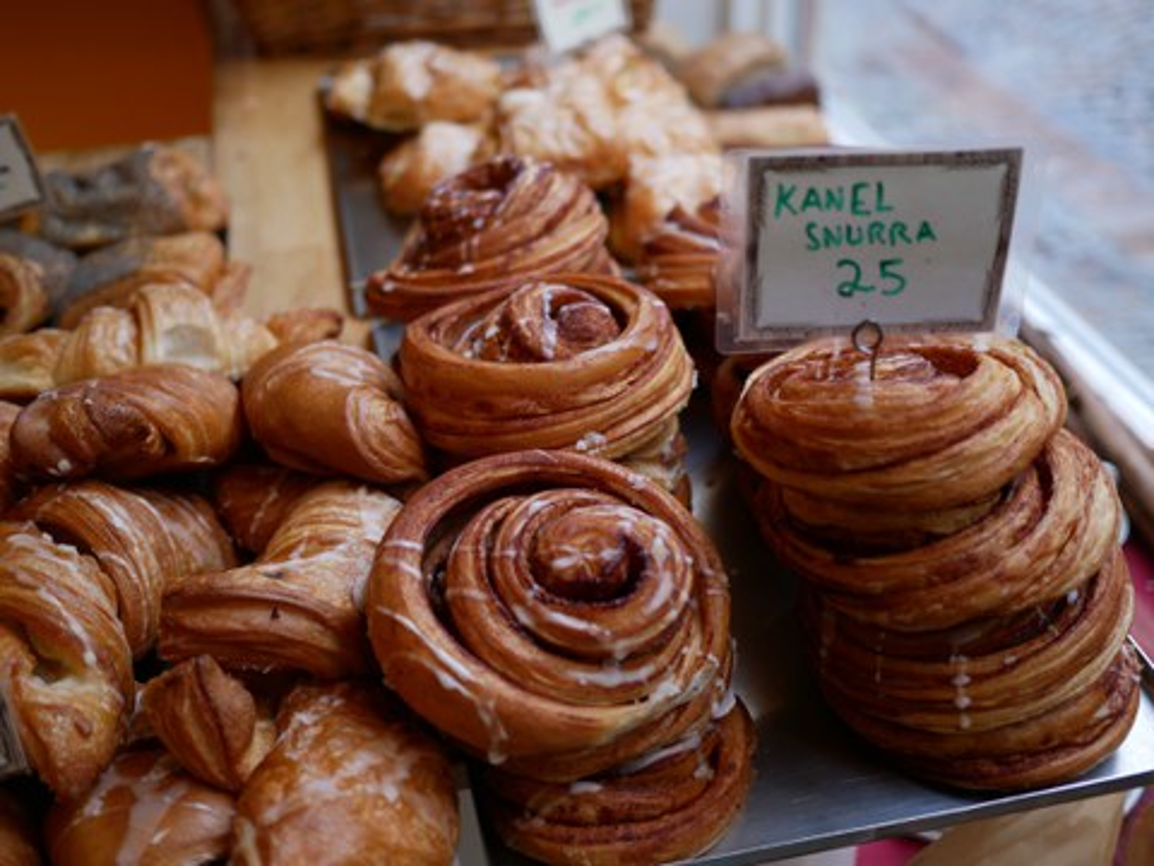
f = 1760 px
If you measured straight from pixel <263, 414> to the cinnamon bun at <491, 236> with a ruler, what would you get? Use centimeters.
Close to 13.5 centimeters.
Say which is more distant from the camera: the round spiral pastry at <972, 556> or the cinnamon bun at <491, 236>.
The cinnamon bun, I'd say.
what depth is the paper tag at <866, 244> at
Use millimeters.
606 millimeters from the camera.
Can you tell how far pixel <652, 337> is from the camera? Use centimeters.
That's 67.1 centimeters.
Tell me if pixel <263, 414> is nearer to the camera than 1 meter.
Yes.
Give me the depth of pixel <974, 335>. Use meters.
Maybe 0.637 meters.
